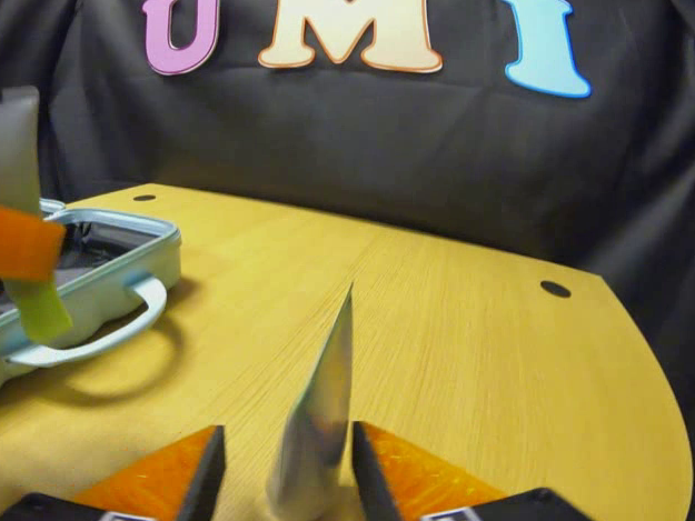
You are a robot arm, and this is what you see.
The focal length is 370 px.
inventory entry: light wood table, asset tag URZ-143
Is the table at (x=489, y=376) nearer to the camera than the suitcase at (x=99, y=300), or the other way round?
the suitcase
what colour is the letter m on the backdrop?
cream with an orange-brown edge
What's the depth to the surface at (x=98, y=437)?
162 mm
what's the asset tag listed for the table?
URZ-143
Depth-wise, which is further back, the surface at (x=161, y=283) or the surface at (x=218, y=237)?
the surface at (x=218, y=237)
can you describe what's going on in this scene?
a gripper with orange pads is over a light wooden table, with a shiny, pointed silvery thing between its fingers. a pale blue case with a handle sits on the left, partly behind something grey, orange and lime green. behind the table is a black cloth with big colourful letters on it.
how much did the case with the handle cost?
can't tell from the photo
